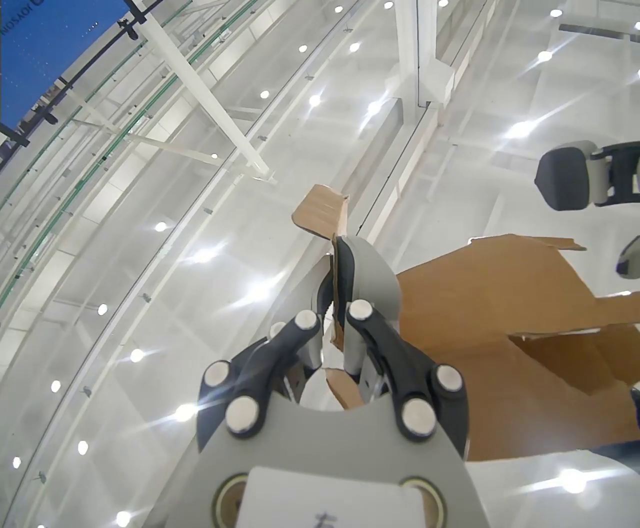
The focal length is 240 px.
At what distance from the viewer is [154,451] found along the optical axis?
3.637 metres

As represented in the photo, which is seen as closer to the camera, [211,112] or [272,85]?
[211,112]

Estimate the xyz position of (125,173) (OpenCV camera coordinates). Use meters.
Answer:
(-4.133, -1.659, 4.595)

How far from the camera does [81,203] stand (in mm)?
4162

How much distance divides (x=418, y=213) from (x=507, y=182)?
1446 millimetres

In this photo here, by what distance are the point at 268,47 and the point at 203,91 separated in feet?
11.941

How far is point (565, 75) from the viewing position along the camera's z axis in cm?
378.8

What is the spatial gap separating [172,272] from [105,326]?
1.340m

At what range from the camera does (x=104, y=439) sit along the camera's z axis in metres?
3.555

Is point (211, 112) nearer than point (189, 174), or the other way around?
point (211, 112)

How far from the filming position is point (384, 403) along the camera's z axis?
0.207 feet

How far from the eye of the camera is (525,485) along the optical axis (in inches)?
111.04

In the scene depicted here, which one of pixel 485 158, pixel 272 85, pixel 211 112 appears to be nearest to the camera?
pixel 211 112

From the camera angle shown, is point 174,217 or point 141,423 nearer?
point 141,423

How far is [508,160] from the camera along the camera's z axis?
155.49 inches

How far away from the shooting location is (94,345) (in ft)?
11.670

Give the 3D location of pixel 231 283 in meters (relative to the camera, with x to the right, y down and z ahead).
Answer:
(-1.787, 0.526, 4.432)

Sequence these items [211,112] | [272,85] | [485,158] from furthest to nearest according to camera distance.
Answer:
1. [272,85]
2. [485,158]
3. [211,112]

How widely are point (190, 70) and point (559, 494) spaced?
7002mm

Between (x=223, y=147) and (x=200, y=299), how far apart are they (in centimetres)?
313.3

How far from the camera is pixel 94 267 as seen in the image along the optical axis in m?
4.277

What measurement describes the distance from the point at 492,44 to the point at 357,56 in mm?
2780

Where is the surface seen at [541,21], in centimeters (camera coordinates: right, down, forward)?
(415.8, -460.6, 419.9)
